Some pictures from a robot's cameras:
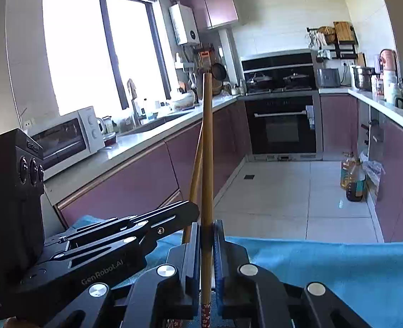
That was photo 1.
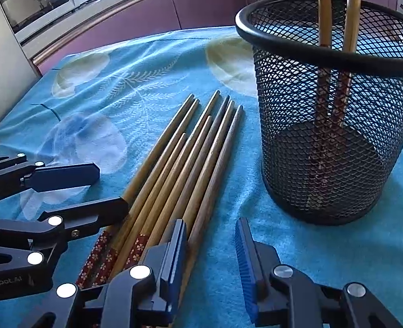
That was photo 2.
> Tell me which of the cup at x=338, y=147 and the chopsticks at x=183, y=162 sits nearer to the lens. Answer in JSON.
{"estimate": "cup"}
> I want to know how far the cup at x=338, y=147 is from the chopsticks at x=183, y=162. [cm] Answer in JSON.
{"estimate_cm": 10.7}
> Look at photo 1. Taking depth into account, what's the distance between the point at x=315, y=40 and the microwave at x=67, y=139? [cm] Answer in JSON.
{"estimate_cm": 275.3}
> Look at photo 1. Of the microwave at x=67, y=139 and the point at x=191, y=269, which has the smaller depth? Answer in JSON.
{"estimate": "point at x=191, y=269"}
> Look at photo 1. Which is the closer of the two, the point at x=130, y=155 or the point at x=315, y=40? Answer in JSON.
{"estimate": "point at x=130, y=155"}
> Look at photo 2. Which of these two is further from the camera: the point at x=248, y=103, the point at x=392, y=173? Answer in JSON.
{"estimate": "point at x=248, y=103"}
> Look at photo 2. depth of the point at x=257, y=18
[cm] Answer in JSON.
{"estimate_cm": 9.4}
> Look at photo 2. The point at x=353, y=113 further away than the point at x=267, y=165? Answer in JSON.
{"estimate": false}
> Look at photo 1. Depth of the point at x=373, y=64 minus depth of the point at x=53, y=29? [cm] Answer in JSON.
{"estimate_cm": 42.4}
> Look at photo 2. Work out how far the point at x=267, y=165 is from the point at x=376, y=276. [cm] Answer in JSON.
{"estimate_cm": 8.7}
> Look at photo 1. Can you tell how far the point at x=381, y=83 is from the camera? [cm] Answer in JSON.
{"estimate_cm": 119.1}
